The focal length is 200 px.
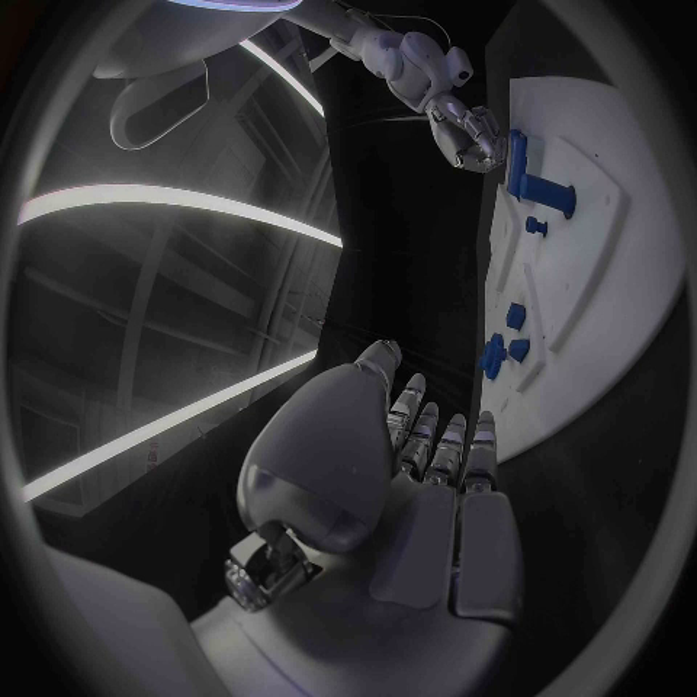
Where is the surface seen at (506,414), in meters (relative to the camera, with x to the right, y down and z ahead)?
(0.180, 0.059, 0.181)

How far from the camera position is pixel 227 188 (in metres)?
1.660

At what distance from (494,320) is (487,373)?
0.306 feet

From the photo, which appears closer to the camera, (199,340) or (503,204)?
(503,204)

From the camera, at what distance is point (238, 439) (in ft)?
2.894

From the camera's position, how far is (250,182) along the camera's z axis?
187.4cm

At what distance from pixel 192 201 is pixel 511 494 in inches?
66.56

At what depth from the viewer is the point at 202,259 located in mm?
1625

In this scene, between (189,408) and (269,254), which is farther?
(269,254)

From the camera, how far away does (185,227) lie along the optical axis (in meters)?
1.371

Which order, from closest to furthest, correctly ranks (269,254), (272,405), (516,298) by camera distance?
(516,298) → (272,405) → (269,254)

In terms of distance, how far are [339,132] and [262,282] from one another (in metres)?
1.689

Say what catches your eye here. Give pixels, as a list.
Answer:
- board (610, 217)

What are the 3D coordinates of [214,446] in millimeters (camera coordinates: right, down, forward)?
(-683, 385, 805)

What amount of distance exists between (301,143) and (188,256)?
1.914 metres

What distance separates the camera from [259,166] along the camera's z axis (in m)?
1.879

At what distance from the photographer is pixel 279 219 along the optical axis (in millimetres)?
1621

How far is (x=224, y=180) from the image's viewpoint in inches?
62.88
